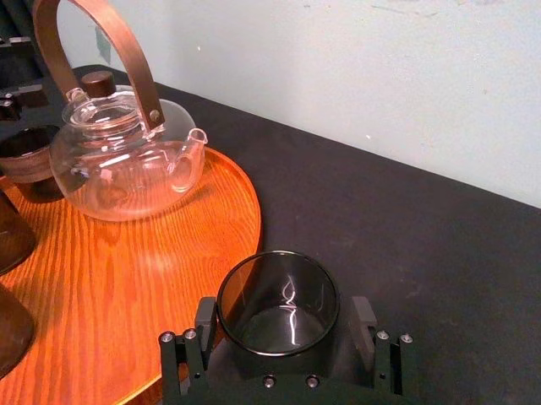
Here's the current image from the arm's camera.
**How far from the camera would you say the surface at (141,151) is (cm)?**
28.8 cm.

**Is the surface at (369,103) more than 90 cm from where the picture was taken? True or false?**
False.

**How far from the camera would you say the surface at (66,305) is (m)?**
0.257 m.

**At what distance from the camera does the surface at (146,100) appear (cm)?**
27.0 cm.

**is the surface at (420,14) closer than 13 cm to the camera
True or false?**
False.

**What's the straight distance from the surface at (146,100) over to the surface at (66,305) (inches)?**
6.9 in.

